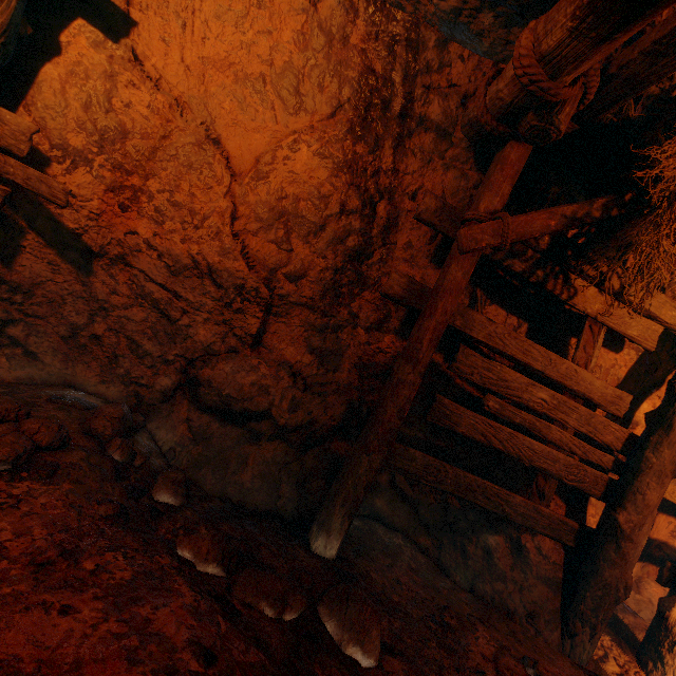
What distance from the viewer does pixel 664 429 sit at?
10.1ft

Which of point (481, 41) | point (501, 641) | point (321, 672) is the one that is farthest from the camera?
point (481, 41)

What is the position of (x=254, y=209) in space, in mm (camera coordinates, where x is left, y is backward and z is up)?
(733, -2951, 1121)

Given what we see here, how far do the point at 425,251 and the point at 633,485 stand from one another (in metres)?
2.90

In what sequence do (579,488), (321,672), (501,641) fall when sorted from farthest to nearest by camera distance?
(579,488) > (501,641) > (321,672)

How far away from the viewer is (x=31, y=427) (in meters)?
2.26

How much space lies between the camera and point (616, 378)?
11.5 ft

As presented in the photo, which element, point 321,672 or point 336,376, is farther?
point 336,376

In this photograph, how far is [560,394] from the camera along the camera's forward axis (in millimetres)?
3156

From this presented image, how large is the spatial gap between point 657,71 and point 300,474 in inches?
158

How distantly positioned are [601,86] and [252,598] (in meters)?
4.18

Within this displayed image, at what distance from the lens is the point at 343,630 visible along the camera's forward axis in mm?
2053

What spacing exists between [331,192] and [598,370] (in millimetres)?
3197

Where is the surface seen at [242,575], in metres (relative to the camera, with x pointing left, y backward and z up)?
(0.57, -2.03, -1.42)

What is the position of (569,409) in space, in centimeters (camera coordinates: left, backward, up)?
(-218, -317, -67)

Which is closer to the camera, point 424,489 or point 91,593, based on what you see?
point 91,593

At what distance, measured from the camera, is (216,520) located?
2.58 meters

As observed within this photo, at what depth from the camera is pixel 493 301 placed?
347 centimetres

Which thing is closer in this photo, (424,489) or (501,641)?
(501,641)

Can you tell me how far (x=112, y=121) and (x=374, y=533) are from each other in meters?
4.40

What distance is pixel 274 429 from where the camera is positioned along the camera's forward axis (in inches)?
123

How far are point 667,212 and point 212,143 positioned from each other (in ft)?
12.3

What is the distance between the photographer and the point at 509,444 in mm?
3115
